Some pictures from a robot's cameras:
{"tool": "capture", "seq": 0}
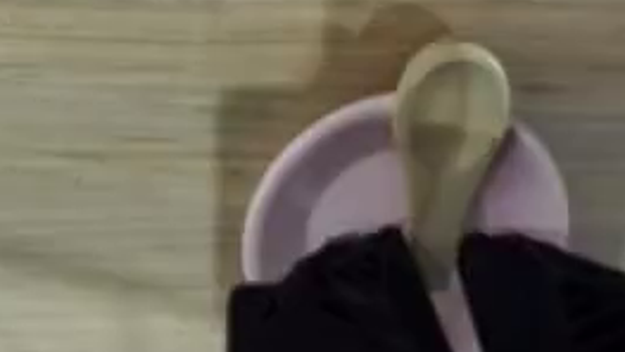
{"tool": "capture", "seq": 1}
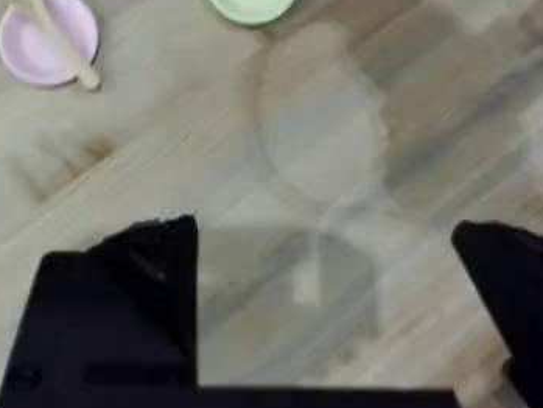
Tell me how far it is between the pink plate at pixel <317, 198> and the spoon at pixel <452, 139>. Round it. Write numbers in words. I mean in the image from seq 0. four centimetres
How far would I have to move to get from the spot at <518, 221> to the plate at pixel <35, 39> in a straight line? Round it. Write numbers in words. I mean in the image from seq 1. forty-two centimetres
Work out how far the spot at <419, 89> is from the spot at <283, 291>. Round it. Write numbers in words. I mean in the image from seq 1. twenty centimetres
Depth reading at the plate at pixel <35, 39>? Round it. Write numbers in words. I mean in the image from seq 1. forty-four centimetres
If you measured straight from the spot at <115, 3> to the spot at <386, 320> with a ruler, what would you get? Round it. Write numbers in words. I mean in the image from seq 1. thirty-four centimetres
